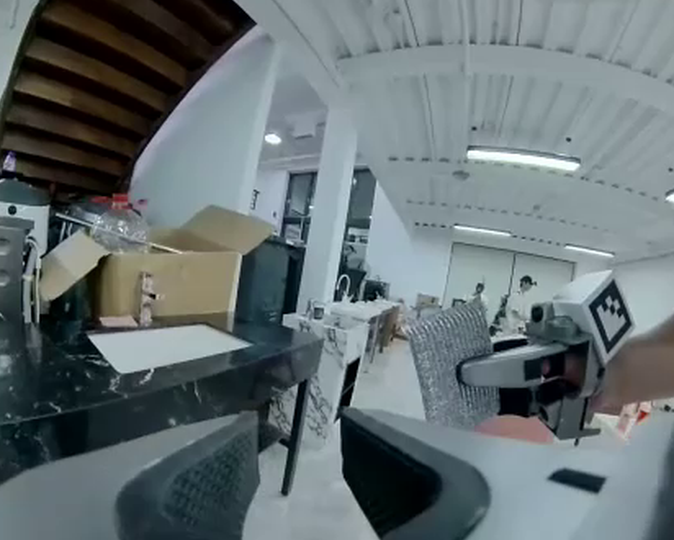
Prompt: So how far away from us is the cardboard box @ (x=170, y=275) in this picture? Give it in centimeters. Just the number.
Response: 79.1

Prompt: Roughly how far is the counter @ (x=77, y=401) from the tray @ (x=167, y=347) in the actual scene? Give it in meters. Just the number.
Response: 0.324

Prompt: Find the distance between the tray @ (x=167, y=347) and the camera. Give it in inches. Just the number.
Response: 21.3

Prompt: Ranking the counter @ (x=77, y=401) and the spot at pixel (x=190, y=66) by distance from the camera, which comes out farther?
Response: spot at pixel (x=190, y=66)

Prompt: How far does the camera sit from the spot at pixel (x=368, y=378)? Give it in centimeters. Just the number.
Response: 278.2

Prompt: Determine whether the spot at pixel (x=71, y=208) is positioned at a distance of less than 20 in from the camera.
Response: No

